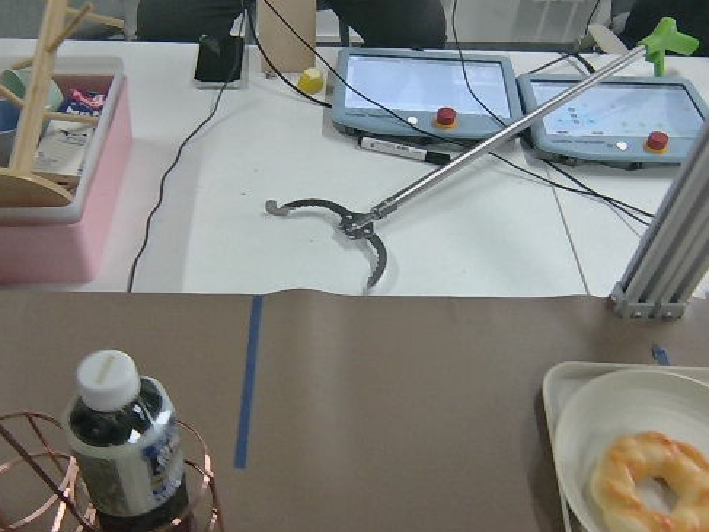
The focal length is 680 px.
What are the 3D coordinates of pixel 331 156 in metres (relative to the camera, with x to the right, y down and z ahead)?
(-0.035, -0.164, 1.024)

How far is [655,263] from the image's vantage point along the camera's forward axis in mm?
631

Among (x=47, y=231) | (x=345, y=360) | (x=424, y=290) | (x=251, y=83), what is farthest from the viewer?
(x=251, y=83)

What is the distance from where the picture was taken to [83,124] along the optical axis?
34.15 inches

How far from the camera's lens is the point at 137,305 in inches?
26.48

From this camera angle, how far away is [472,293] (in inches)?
33.29

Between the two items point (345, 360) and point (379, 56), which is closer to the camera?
point (345, 360)

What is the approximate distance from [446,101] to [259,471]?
0.72 m

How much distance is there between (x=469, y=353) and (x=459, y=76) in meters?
0.63

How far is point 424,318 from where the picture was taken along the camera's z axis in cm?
67.9

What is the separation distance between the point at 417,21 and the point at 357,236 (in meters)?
0.62

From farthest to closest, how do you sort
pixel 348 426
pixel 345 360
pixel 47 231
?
pixel 47 231 → pixel 345 360 → pixel 348 426

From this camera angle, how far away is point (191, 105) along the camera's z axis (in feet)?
3.60

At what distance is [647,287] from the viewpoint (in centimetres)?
65.8

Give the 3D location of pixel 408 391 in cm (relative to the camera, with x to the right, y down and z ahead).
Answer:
(4.9, 11.5, 61.8)

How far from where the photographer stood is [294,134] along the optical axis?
3.470 ft

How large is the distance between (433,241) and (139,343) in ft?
1.38

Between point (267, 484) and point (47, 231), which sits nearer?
point (267, 484)

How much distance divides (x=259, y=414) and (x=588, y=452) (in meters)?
0.28

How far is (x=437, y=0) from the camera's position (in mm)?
1349

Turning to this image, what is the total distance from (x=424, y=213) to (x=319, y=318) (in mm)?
328

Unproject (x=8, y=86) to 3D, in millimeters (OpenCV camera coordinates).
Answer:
(-461, -239, 901)

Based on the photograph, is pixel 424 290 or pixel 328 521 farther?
pixel 424 290
